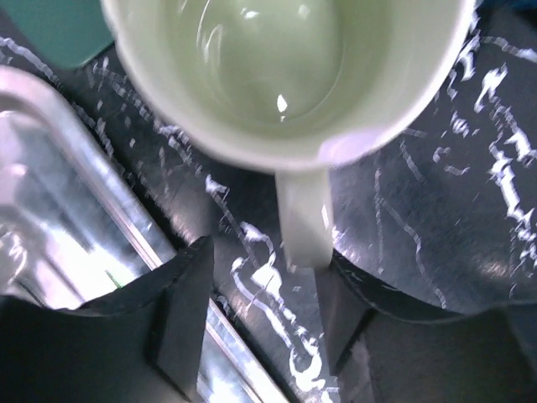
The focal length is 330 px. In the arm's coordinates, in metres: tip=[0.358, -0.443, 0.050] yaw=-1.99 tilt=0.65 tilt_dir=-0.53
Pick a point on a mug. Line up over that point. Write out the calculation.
Mug: pixel (288, 88)
Where the gripper would land: (261, 226)
Error right in the image ≈ 0.012 m
Error up in the image ≈ 0.072 m
Image right, in the arm's axes = (cos(yaw), sin(yaw)) = (cos(-1.99), sin(-1.99)) = (-0.407, -0.913)
Image up, in the arm's axes = (-sin(yaw), cos(yaw)) = (0.913, -0.407)
Move = error right * image right + error up * image up = 0.012 * (-0.407, -0.913) + 0.072 * (0.913, -0.407) = (0.061, -0.040) m
Goal = tip + move = (0.358, -0.443) + (0.061, -0.040) = (0.419, -0.483) m
Length of the move = sqrt(0.061^2 + (-0.040)^2) = 0.073 m
Already lined up (within 0.02 m)? 0.073 >= 0.02, so no
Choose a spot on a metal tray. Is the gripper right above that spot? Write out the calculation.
Metal tray: pixel (79, 237)
Where the gripper would land: (261, 226)
Error right in the image ≈ -0.098 m
Error up in the image ≈ -0.005 m
Image right, in the arm's axes = (cos(yaw), sin(yaw)) = (cos(-1.99), sin(-1.99)) = (-0.407, -0.913)
Image up, in the arm's axes = (-sin(yaw), cos(yaw)) = (0.913, -0.407)
Move = error right * image right + error up * image up = -0.098 * (-0.407, -0.913) + (-0.005) * (0.913, -0.407) = (0.035, 0.092) m
Goal = tip + move = (0.358, -0.443) + (0.035, 0.092) = (0.393, -0.351) m
Length of the move = sqrt(0.035^2 + 0.092^2) = 0.098 m
Lined up (within 0.02 m)? 0.098 >= 0.02, so no
